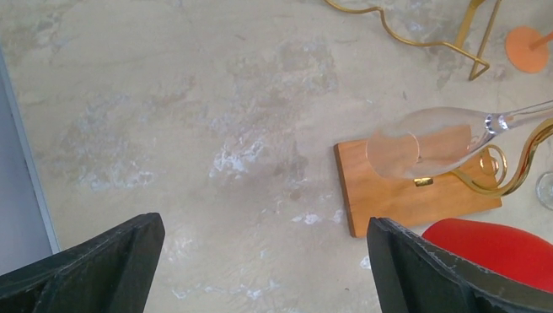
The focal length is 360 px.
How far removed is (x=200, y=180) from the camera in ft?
1.46

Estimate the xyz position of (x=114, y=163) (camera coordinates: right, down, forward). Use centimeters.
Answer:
(-19.4, 0.8, 43.5)

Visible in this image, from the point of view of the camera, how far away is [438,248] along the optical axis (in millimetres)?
105

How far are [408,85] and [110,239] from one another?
47.8 centimetres

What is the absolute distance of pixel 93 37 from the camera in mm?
454

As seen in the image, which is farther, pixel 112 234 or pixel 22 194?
pixel 22 194

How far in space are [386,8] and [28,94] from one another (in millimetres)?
485

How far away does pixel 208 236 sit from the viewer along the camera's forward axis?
43.8 centimetres

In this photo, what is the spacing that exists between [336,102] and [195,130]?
0.19 m

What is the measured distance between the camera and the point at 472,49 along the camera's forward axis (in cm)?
53.0

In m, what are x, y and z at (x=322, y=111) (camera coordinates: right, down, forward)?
(0.061, -0.059, 0.482)

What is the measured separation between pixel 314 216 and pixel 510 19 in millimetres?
432

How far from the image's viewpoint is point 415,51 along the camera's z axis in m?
0.52

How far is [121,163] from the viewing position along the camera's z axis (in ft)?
1.43

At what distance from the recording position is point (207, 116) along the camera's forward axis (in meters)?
0.46

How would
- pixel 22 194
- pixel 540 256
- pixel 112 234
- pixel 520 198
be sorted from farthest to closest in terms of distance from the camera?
pixel 520 198 > pixel 22 194 > pixel 540 256 > pixel 112 234

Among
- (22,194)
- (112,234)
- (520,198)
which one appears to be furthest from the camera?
(520,198)

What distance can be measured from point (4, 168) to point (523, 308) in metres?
0.48

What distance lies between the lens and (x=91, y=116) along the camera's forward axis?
44.0 centimetres

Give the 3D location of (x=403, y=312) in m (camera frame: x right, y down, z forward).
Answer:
(0.038, 0.046, 0.106)

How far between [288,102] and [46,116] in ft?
0.97
